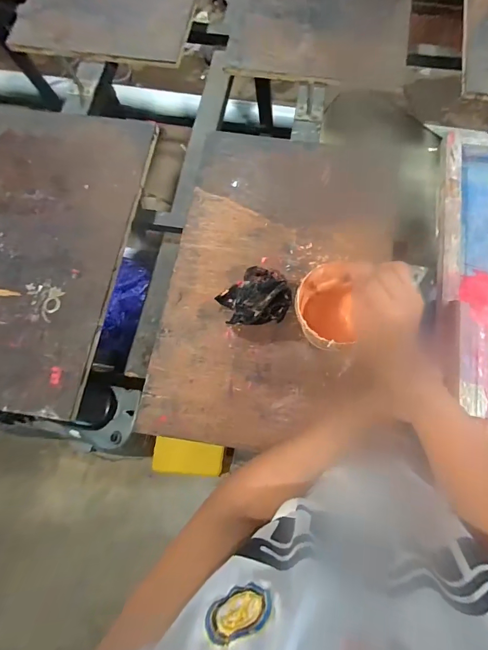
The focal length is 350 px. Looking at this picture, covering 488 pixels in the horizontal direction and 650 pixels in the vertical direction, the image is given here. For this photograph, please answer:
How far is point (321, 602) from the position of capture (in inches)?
9.70

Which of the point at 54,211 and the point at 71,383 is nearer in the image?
the point at 71,383

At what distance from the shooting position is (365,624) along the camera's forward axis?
0.230m

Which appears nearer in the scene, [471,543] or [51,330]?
[471,543]

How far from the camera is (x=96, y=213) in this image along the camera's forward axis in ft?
2.393

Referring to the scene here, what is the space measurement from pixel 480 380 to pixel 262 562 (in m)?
0.430

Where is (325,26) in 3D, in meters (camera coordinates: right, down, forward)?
(0.188, -0.680, 0.741)

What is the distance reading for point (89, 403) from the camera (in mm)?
1404

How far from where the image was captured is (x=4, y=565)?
1648 mm

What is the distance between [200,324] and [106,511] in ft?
4.091

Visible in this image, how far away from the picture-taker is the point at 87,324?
26.55 inches

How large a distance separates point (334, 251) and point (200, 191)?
292 mm

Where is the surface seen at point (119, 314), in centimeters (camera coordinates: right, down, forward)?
(-43.0, -4.9, 134.1)

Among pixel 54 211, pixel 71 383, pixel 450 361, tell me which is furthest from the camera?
pixel 54 211

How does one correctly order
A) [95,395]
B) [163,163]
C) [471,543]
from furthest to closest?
1. [163,163]
2. [95,395]
3. [471,543]

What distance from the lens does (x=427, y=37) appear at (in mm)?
1423

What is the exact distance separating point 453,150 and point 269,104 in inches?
44.95

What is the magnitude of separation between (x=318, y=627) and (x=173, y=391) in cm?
43.5

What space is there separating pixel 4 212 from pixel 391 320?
785mm

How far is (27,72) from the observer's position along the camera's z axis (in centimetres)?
186.5

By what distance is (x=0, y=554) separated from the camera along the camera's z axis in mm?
1643

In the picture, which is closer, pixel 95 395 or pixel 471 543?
pixel 471 543

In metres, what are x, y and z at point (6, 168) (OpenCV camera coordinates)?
(-0.473, -0.325, 0.772)
